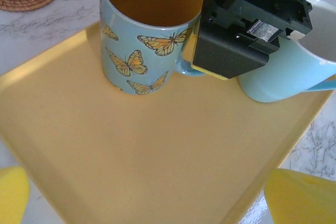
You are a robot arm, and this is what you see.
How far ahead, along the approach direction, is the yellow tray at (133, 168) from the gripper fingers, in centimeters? 10.8 centimeters.
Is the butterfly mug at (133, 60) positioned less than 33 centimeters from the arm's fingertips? Yep.
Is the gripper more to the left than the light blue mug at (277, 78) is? Yep.
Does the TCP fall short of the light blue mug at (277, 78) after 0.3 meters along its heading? Nope.
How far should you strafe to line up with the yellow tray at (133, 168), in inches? Left: 0.6 inches.
